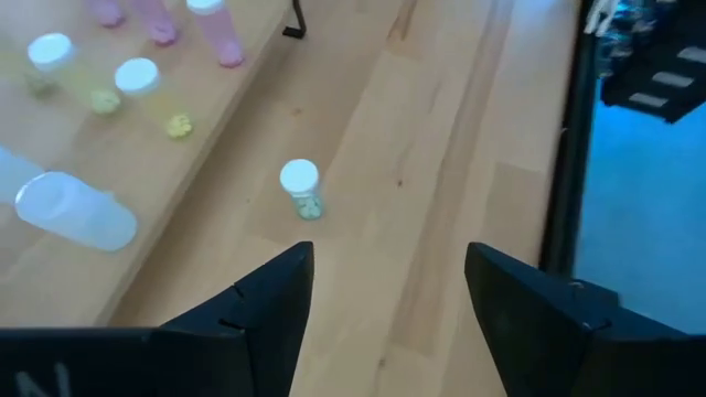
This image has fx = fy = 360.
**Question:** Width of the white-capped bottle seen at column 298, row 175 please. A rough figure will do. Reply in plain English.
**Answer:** A gripper closing on the white-capped bottle seen at column 298, row 175 needs an opening of about 2 centimeters.

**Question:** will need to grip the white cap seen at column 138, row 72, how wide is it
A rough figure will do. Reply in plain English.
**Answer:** The breadth of the white cap seen at column 138, row 72 is about 3 centimeters.

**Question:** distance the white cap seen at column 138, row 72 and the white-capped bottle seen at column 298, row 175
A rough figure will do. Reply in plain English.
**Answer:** The real-world distance between the white cap seen at column 138, row 72 and the white-capped bottle seen at column 298, row 175 is approximately 12 centimeters.

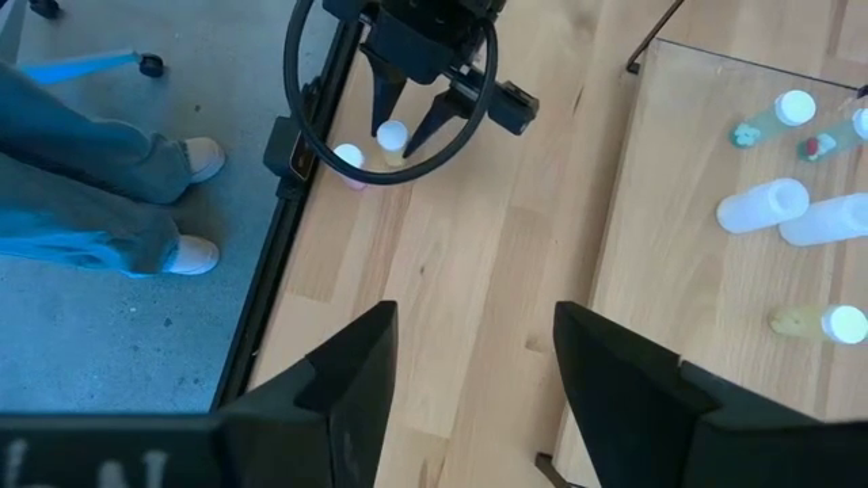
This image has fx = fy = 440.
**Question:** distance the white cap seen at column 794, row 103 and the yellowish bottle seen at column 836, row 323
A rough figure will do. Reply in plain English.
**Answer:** The real-world distance between the white cap seen at column 794, row 103 and the yellowish bottle seen at column 836, row 323 is approximately 17 centimeters.

